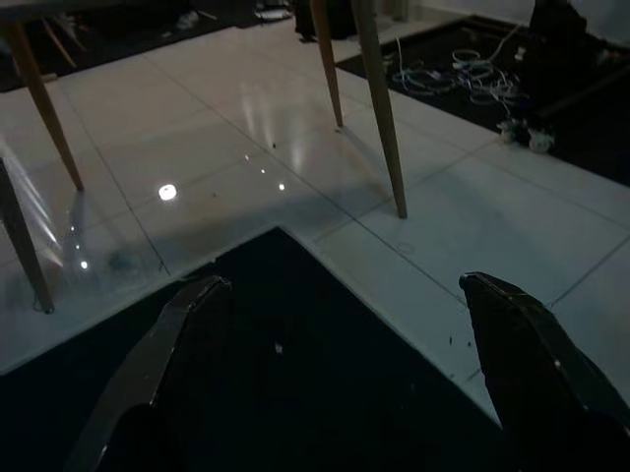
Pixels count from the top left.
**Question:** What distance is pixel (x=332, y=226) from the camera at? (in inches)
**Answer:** 48.6 inches

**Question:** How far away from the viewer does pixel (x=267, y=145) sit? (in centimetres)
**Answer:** 161.3 centimetres

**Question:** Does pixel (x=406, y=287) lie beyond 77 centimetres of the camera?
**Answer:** yes

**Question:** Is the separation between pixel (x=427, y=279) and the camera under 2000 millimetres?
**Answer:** yes

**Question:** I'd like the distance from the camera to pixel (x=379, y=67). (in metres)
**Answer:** 0.965 metres

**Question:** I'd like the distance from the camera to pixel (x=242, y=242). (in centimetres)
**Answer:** 120.8 centimetres

